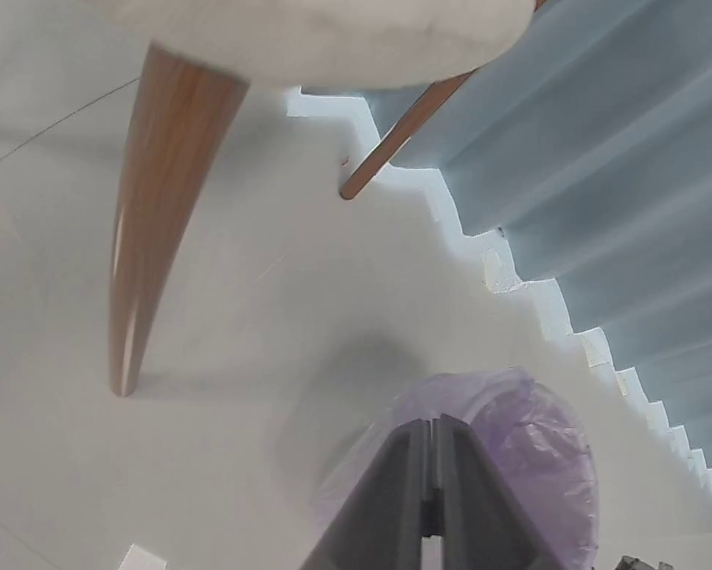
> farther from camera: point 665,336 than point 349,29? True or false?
true
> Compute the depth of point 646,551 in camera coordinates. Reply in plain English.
In camera coordinates, point 646,551 has a depth of 28.0 inches.
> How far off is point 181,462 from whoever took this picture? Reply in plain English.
From where the picture was taken, point 181,462 is about 15.1 inches away.
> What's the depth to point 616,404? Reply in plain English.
The depth at point 616,404 is 33.8 inches.
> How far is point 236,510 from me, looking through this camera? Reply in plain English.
The picture puts point 236,510 at a depth of 15.5 inches.
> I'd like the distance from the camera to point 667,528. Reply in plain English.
By my estimate, point 667,528 is 31.2 inches from the camera.
